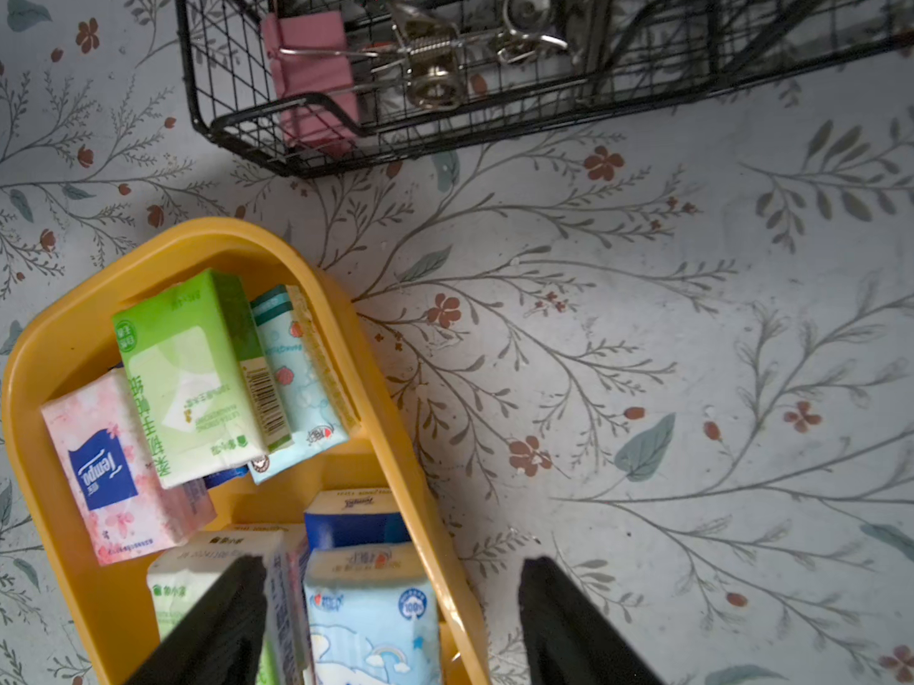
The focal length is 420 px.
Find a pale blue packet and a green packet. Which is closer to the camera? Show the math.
Pale blue packet: pixel (313, 418), depth ≈ 19.5 cm
Green packet: pixel (201, 384), depth ≈ 17.0 cm
Comparison: 17.0 < 19.5
Answer: green packet
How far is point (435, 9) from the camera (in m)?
0.193
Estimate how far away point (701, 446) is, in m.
0.188
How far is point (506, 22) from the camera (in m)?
0.169
